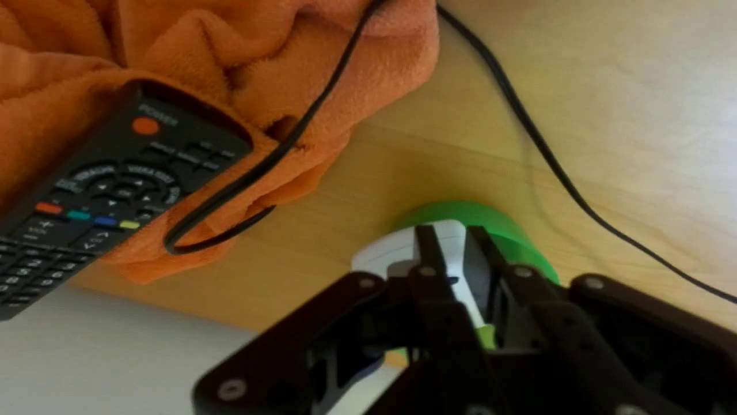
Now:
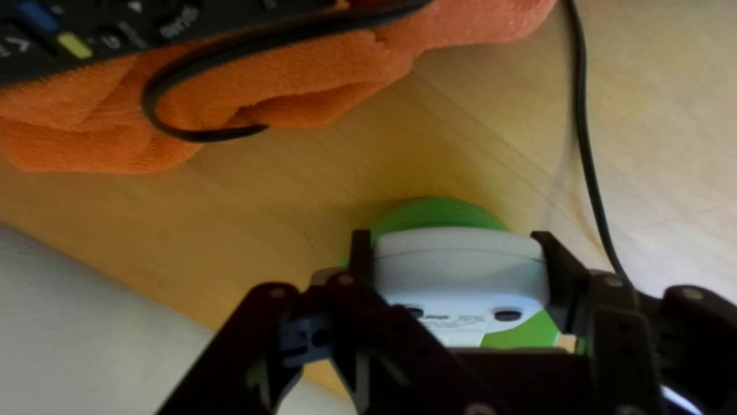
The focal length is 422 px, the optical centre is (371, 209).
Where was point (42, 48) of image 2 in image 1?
[115, 231]
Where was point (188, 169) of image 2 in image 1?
[247, 240]
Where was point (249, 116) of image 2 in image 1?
[258, 204]
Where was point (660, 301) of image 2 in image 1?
on the gripper
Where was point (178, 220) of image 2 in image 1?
[256, 275]
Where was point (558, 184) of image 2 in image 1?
[527, 166]
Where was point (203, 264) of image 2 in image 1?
[285, 300]
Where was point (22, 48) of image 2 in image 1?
[106, 235]
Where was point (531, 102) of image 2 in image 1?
[471, 112]
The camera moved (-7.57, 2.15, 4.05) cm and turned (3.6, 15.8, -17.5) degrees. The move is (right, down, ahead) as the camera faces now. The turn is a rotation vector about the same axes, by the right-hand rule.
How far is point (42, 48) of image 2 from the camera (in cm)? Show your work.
Same point in image 1: (115, 231)
Lens distortion: small
Corrected for the turn = (115, 231) rotated by (-3.6, -15.8, 17.5) degrees = (-77, 148)
Disparity in x = -77 - 42 = -119 px
Pixels from centre = -77 - 371 = -448 px
Depth = (focal length * move right - pixels from centre * move ahead) / disparity = (422 * (-7.57) - (-448) * 4.05) / (-119) = (-3194.54 - (-1814.4)) / (-119) = -1380.14 / (-119) = 11.6 cm
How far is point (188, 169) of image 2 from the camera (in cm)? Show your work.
Same point in image 1: (247, 240)
Lens distortion: small
Corrected for the turn = (247, 240) rotated by (-3.6, -15.8, 17.5) degrees = (98, 209)
Disparity in x = 98 - 188 = -90 px
Pixels from centre = 98 - 371 = -273 px
Depth = (focal length * move right - pixels from centre * move ahead) / disparity = (422 * (-7.57) - (-273) * 4.05) / (-90) = (-3194.54 - (-1105.65)) / (-90) = -2088.89 / (-90) = 23.2 cm
